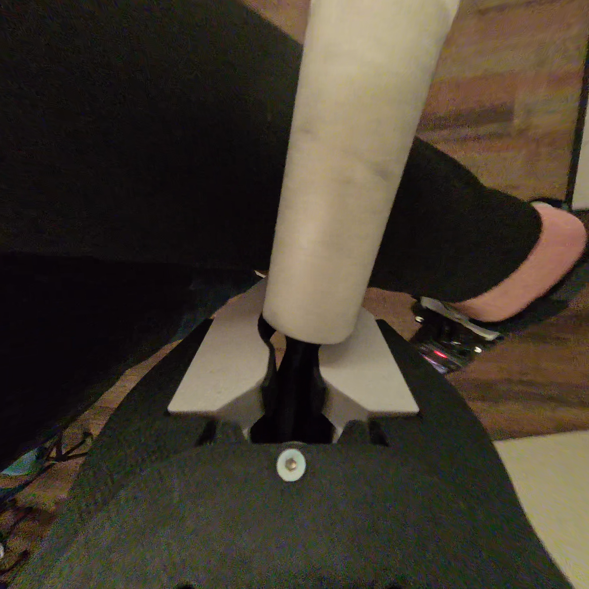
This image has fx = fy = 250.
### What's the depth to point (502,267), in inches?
It's about 5.7 in away.

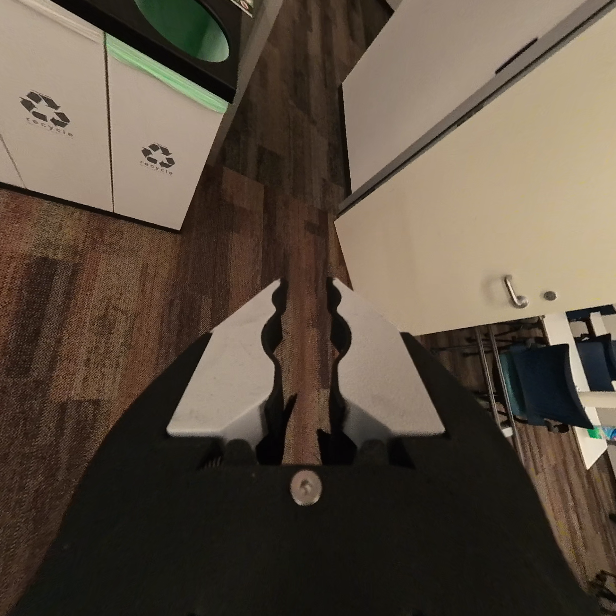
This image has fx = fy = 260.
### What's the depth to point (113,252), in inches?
It's about 41.9 in away.

